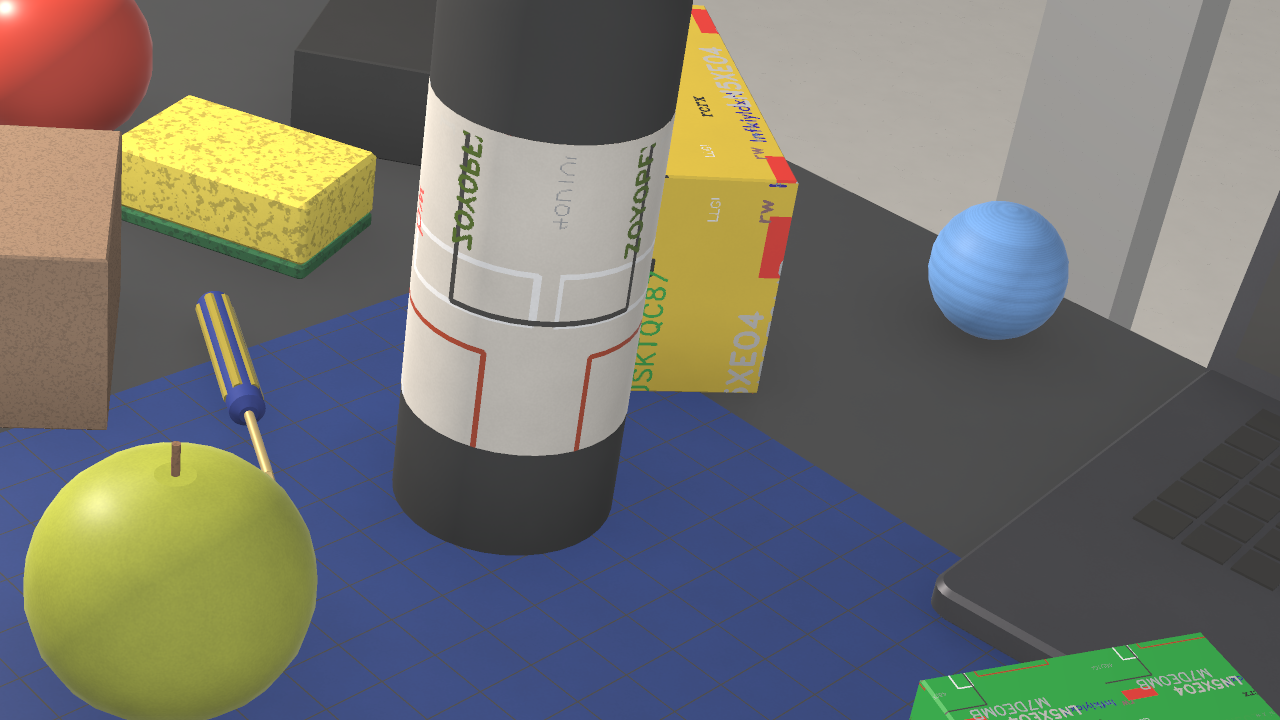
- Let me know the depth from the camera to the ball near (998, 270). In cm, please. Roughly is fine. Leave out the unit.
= 81
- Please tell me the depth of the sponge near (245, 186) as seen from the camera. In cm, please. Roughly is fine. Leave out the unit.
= 80
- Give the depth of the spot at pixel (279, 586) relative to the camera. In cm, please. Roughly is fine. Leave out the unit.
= 56
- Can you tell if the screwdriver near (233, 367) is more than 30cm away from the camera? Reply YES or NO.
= YES
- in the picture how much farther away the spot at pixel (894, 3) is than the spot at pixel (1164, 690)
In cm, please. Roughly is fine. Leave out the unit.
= 324
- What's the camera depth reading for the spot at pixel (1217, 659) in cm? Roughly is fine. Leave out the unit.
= 58
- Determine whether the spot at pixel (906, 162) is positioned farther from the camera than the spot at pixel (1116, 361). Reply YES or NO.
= YES
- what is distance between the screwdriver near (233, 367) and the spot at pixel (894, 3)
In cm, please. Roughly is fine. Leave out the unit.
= 321
